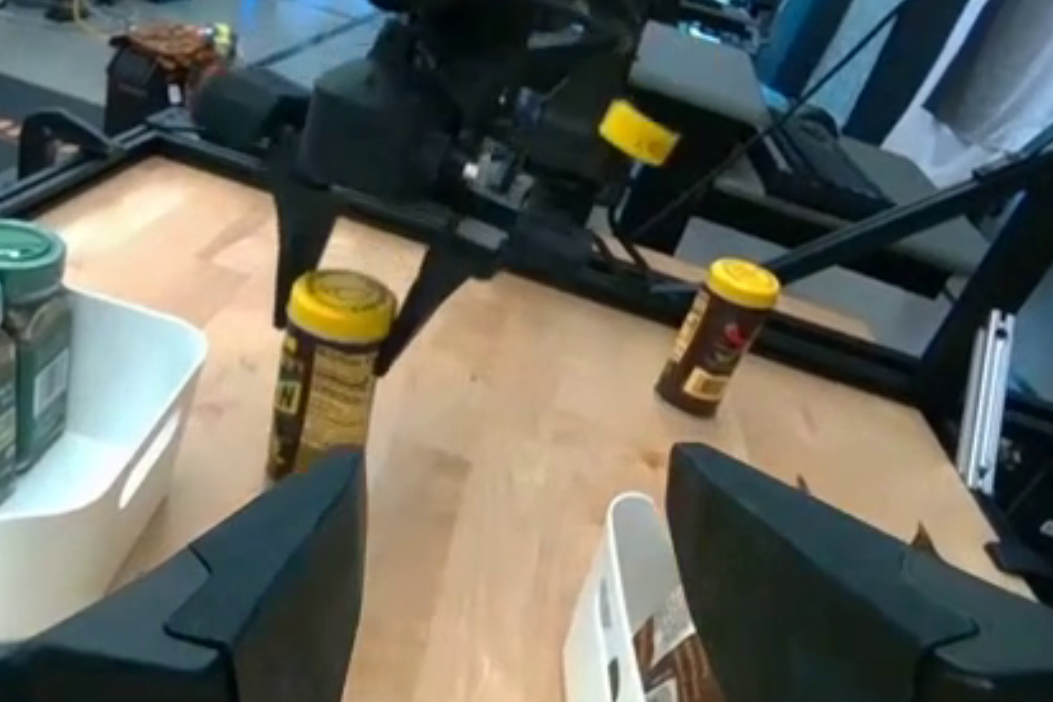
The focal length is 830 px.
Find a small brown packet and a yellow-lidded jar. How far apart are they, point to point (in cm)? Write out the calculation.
Small brown packet: pixel (675, 672), depth ≈ 30.1 cm
Yellow-lidded jar: pixel (342, 303), depth ≈ 36.2 cm
Gap in the image plane ≈ 18.9 cm
Depth gap = 36.2 - 30.1 = 6.1 cm
Straight-line distance = √(gap in the image plane² + depth gap²) = √(18.9² + 6.1²) = 19.9 cm
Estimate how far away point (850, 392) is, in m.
0.710
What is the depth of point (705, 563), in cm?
9.2
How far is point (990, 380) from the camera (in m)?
0.651
